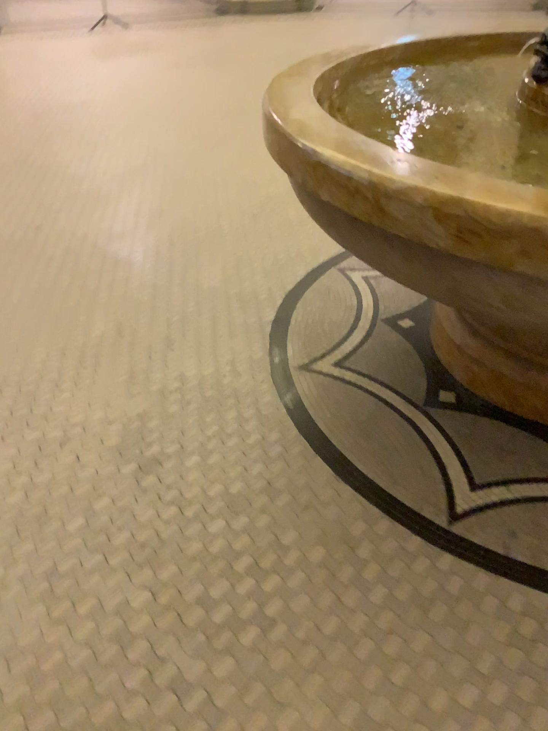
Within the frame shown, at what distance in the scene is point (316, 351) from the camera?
200 centimetres

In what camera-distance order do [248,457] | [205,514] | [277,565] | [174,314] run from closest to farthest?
[277,565] → [205,514] → [248,457] → [174,314]

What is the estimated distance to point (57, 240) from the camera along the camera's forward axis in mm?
2814

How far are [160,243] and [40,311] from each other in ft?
2.24

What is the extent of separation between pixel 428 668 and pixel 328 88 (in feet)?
5.14

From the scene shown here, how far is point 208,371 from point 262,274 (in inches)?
26.6

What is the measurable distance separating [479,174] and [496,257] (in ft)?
0.82

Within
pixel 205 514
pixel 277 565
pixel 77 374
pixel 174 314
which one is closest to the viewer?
pixel 277 565

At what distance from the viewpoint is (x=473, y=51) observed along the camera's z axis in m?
2.17

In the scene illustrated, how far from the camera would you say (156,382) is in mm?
1897

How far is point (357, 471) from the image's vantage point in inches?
61.8

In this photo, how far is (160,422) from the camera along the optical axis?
1749mm

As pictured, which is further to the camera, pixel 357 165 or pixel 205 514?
pixel 205 514

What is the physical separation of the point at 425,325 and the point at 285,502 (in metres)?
0.90

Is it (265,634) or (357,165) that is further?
(265,634)

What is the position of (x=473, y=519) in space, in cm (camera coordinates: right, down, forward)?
(48, 38, 143)

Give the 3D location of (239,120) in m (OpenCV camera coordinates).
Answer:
(-0.25, -1.76, 4.47)

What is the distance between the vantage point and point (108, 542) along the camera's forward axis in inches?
55.6

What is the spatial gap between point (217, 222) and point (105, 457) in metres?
1.58

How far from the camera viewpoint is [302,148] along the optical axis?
1243mm

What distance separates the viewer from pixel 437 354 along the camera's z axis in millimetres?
1942

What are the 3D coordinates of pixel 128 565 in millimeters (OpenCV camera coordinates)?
(-325, 467, 1358)

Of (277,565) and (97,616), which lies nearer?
(97,616)
